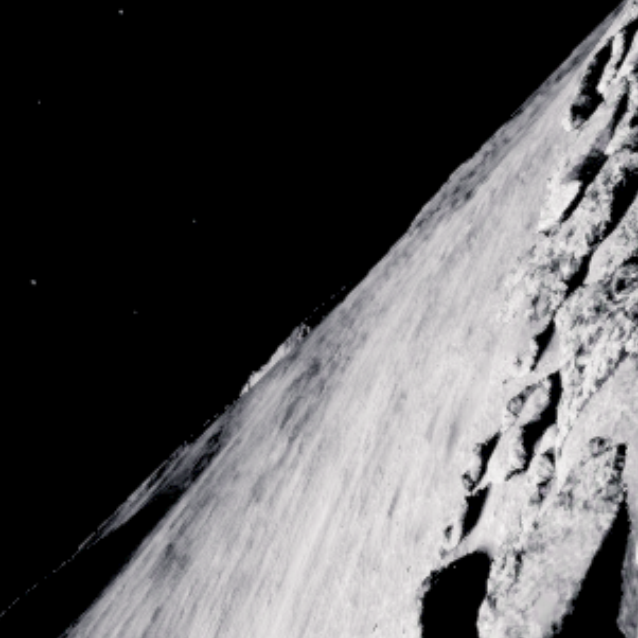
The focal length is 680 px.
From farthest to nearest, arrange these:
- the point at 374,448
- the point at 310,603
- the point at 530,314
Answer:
the point at 374,448 → the point at 310,603 → the point at 530,314

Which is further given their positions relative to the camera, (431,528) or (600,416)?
(431,528)

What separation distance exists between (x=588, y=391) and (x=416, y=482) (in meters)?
5.77

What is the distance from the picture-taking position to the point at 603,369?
12.5ft

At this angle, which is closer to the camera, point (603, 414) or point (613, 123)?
point (603, 414)

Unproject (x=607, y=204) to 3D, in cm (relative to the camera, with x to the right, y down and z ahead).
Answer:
(278, -108, 657)

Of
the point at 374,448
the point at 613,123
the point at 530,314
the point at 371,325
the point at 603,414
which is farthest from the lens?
the point at 371,325

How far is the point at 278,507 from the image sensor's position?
26.0 m

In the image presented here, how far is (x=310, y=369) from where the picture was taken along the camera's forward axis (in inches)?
2291

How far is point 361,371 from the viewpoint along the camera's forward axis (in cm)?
2936

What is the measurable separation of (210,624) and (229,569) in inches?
148

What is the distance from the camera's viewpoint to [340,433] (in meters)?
23.4

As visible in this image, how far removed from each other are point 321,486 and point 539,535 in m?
17.2

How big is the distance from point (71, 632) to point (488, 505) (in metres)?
74.9

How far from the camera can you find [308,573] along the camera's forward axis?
566 inches

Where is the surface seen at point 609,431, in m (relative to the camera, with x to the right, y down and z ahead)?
(1.46, 0.57, 3.35)

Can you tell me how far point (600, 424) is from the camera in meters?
3.48

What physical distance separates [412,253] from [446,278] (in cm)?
3632

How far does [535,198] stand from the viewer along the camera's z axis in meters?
12.9

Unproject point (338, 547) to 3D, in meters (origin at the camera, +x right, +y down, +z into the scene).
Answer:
(0.38, 4.39, 12.71)

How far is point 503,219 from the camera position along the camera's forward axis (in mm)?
16471

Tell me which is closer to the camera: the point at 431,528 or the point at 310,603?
the point at 431,528

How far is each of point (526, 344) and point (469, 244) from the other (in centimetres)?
1493
